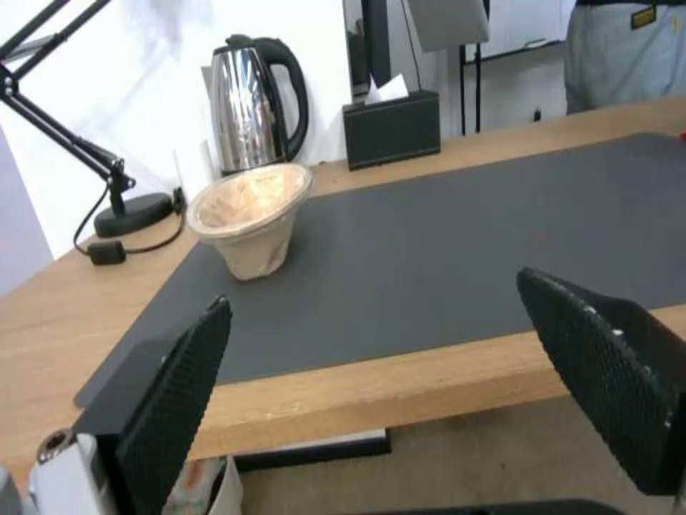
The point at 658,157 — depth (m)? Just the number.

0.490

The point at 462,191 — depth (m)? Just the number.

0.513

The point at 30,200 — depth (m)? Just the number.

0.855

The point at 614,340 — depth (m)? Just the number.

0.081

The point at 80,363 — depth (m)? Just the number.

0.321

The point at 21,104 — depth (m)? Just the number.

0.593

